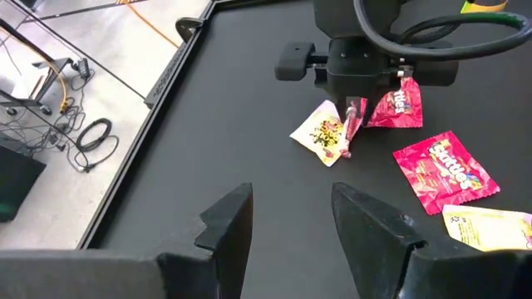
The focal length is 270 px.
- From the camera's view, which way should the yellow packet @ (318, 133) not be slid if it is meant to get closer to the red packet @ (450, 179) sideways: right or left?
= left
- If someone viewed this photo upside down, would the yellow packet @ (318, 133) look lower than the red packet @ (450, 179) to them?
= yes
- If this photo were flipped top to bottom, would the yellow packet @ (318, 133) appear to the left or right of the red packet @ (450, 179)?
= left
